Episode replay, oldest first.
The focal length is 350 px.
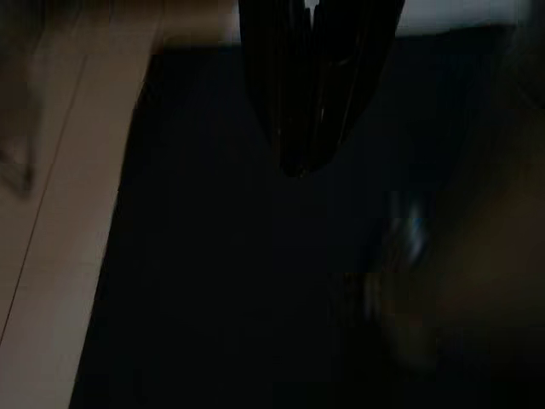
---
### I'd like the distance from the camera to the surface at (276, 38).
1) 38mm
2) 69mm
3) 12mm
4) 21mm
2

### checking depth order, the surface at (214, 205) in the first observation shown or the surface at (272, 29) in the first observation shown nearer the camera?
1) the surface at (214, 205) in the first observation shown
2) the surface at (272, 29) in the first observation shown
2

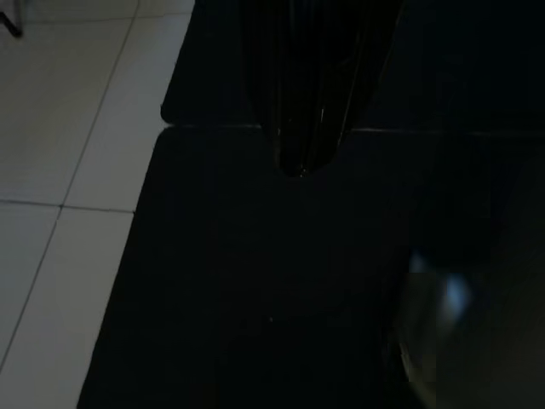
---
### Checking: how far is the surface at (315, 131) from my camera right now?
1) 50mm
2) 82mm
2

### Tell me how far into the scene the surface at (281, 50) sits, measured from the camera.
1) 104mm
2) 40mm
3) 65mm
3

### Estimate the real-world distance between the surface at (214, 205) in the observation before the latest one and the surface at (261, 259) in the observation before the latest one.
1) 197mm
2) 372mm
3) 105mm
3

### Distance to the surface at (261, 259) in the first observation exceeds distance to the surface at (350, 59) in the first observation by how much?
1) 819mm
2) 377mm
2

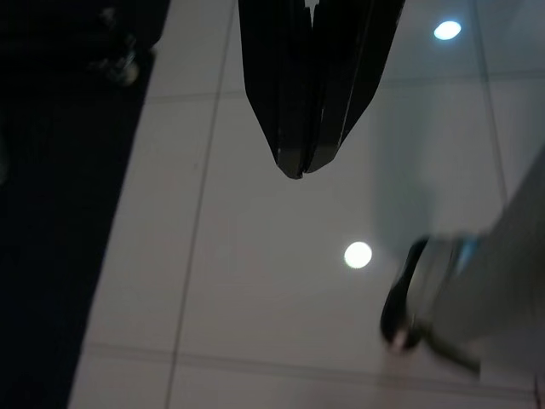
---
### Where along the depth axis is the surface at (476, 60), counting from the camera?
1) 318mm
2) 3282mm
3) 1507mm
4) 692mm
4

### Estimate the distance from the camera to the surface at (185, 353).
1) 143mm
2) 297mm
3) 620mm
3

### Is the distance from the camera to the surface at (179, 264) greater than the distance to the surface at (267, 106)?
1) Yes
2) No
1

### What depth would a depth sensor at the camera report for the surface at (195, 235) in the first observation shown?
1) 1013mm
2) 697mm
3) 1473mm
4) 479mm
4

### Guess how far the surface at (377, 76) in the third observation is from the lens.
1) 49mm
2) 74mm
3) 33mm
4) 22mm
2

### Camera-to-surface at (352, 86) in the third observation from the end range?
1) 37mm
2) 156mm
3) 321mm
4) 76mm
4

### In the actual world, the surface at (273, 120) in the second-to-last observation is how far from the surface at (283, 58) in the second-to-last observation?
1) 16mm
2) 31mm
1

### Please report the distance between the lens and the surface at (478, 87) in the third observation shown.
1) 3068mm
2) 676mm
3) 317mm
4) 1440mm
2

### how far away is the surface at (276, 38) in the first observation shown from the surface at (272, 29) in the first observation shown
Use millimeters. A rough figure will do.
2mm

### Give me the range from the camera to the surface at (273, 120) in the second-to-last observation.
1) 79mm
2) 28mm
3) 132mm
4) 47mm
1

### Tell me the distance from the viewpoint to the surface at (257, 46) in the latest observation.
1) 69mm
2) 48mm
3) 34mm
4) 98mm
1

